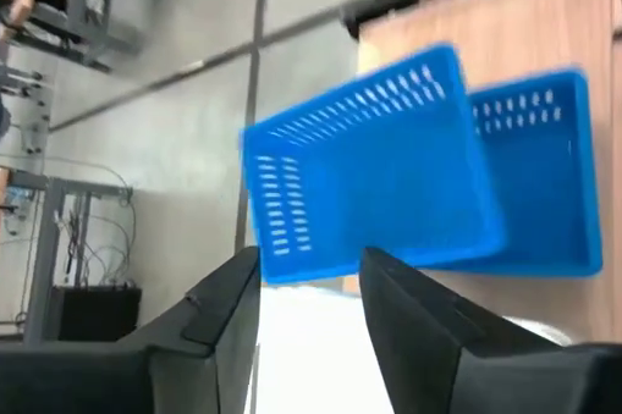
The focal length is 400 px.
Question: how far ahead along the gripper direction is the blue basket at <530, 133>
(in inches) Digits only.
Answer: 6.7

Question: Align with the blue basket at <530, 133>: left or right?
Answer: right

